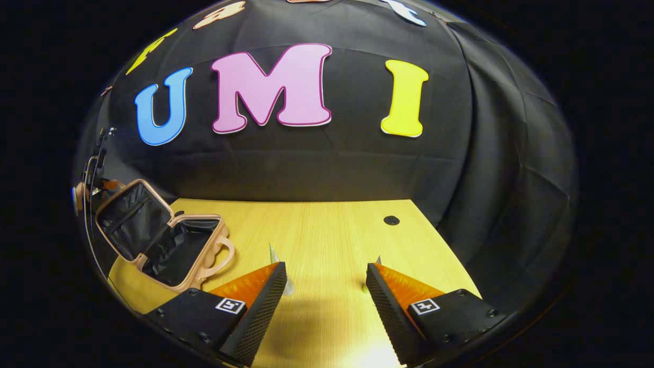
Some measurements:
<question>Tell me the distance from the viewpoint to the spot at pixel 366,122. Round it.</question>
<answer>19 in</answer>
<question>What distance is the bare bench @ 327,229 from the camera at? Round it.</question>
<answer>19 in</answer>
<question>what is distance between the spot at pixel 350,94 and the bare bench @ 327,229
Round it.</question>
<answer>18 in</answer>
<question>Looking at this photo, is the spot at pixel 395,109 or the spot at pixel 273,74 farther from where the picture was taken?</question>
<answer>the spot at pixel 395,109</answer>
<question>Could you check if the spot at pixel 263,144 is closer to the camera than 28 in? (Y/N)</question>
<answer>Y</answer>
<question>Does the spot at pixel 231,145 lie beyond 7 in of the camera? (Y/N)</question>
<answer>Y</answer>
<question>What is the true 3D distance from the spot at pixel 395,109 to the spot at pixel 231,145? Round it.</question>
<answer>20 in</answer>
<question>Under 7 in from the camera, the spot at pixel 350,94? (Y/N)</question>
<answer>N</answer>
